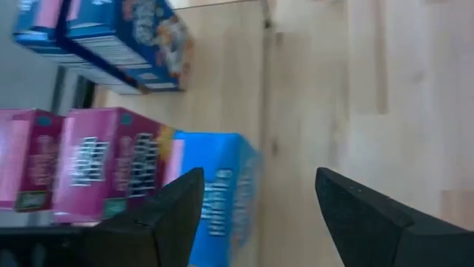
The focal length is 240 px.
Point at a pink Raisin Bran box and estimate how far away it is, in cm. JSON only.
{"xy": [30, 126], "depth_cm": 16.7}
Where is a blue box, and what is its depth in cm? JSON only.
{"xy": [130, 30], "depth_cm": 18.5}
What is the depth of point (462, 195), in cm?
24.2
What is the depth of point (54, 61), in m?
0.216
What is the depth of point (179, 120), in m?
0.277
